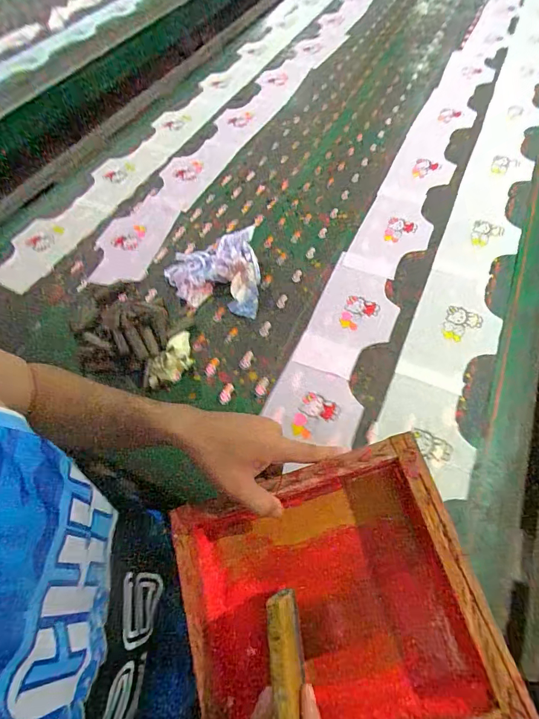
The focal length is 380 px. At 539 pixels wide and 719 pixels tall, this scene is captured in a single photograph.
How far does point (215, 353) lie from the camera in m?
0.741

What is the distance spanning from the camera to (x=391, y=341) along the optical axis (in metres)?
0.729

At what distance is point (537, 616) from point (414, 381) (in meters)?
0.361

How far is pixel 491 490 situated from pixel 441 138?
1.041 metres

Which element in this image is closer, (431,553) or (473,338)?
(431,553)

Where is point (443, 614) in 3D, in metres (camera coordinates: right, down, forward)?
(0.165, 0.242, 0.362)

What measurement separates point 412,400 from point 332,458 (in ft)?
1.064

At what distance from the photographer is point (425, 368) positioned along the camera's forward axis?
2.270 feet

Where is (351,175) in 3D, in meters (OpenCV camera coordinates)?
(0.227, -0.506, 1.048)

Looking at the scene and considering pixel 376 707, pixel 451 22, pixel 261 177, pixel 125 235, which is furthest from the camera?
pixel 451 22

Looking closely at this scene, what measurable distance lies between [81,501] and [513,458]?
2.082 ft

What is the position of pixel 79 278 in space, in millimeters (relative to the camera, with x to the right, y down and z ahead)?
(-455, -195, 911)

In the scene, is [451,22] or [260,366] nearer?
[260,366]

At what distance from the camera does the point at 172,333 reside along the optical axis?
2.505ft

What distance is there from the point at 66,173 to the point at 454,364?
4.250 feet

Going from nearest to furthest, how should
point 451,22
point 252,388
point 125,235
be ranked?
point 252,388 < point 125,235 < point 451,22

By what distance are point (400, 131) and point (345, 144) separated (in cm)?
17.0

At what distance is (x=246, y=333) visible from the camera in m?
0.759

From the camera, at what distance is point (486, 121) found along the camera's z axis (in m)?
1.181

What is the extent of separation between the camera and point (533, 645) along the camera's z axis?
48.9cm

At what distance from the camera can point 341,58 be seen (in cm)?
147.6

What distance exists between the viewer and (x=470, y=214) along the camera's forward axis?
0.920 metres
